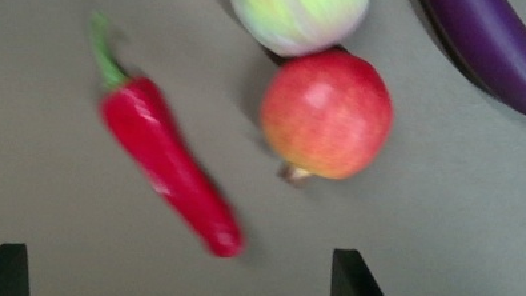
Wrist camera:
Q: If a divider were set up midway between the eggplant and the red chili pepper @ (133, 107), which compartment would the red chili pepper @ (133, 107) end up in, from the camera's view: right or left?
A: left
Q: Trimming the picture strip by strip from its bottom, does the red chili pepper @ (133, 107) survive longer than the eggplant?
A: no
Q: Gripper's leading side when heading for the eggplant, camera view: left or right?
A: right
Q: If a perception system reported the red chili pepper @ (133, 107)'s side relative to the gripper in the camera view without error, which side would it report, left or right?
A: left
